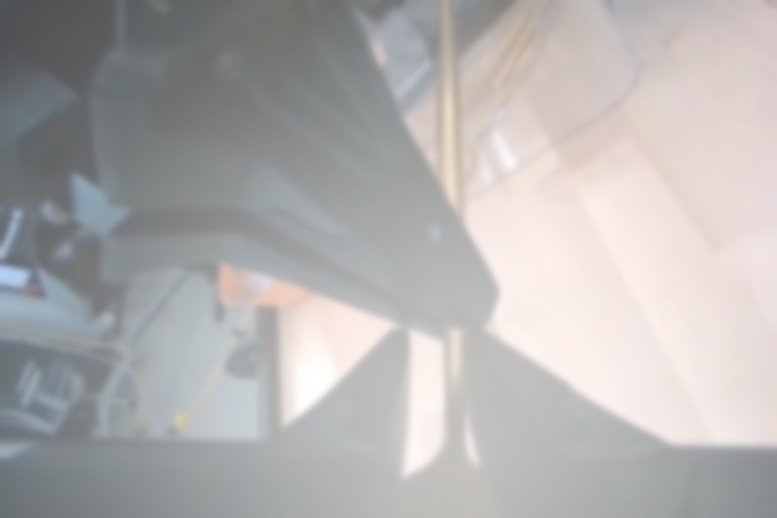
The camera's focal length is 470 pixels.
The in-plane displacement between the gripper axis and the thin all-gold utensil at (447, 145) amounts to 0.004 m right and 0.044 m up.
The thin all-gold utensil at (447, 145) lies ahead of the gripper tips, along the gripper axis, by 0.022 m.
